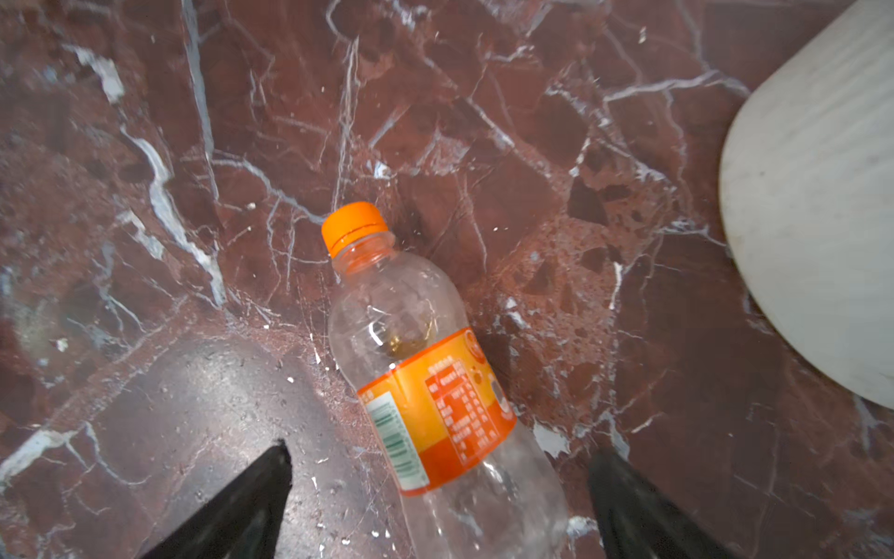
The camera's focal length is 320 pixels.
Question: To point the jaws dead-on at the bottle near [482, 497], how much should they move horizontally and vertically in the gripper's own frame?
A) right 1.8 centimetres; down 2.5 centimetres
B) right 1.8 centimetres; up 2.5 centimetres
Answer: A

